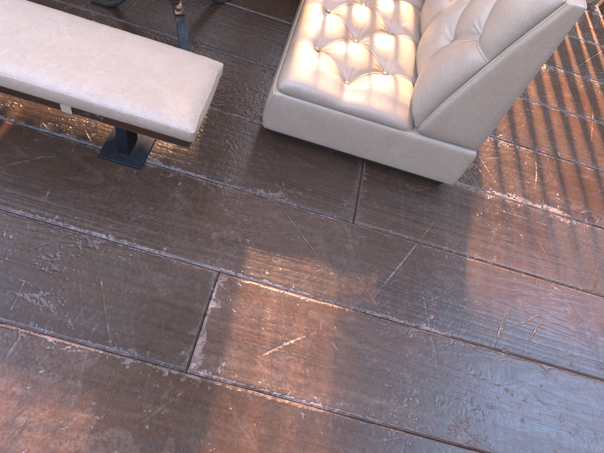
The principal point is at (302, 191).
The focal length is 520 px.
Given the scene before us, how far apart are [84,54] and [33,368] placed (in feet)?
2.85

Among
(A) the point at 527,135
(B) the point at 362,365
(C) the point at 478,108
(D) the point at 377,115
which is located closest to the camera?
(B) the point at 362,365

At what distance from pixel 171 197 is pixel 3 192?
1.67 ft

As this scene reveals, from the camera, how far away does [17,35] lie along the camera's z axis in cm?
147

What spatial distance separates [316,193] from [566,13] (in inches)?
37.7

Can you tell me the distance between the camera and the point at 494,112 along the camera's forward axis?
1.68 metres

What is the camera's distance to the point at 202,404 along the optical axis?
142 centimetres

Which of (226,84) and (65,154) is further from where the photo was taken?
(226,84)

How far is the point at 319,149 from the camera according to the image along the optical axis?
2015 millimetres

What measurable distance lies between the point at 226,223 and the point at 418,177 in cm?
78

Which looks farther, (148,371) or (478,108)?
(478,108)

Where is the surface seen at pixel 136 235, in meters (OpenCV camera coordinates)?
(-0.52, 0.14, 1.65)

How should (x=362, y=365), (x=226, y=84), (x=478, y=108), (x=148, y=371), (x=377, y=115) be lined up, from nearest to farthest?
1. (x=148, y=371)
2. (x=362, y=365)
3. (x=478, y=108)
4. (x=377, y=115)
5. (x=226, y=84)

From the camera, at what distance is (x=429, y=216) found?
195cm

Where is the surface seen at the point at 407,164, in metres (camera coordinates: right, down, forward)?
(0.39, -0.10, 1.94)

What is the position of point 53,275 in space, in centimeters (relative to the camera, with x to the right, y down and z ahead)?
(-72, 25, 152)

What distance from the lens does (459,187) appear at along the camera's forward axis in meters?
2.07

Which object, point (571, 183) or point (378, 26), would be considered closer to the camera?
point (378, 26)

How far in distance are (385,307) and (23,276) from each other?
110 cm

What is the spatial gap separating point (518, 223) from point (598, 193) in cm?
48

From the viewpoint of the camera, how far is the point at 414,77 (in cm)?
195

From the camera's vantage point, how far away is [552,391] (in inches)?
65.6

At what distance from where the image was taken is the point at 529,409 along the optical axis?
5.30 ft
